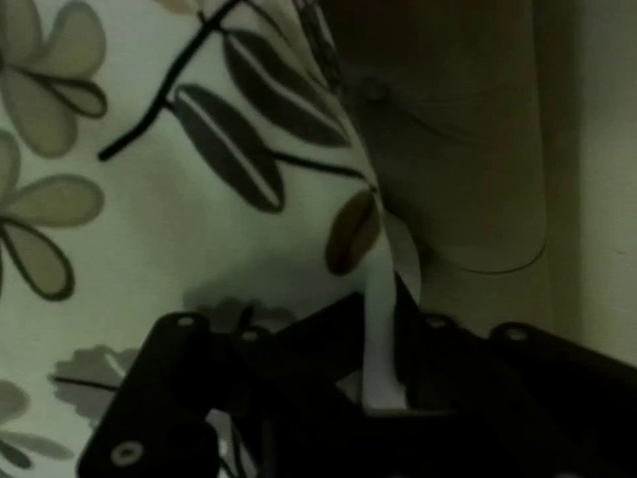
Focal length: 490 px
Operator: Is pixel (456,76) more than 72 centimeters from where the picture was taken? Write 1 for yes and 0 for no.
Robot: 0
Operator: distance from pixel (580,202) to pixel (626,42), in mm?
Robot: About 155 millimeters apart.
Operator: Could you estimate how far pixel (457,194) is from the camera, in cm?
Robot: Estimated at 39.9 centimeters.
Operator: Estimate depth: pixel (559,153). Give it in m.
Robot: It's roughly 0.442 meters from the lens.
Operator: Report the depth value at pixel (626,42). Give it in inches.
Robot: The depth is 15.2 inches.
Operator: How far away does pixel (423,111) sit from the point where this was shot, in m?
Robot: Depth: 0.363 meters.
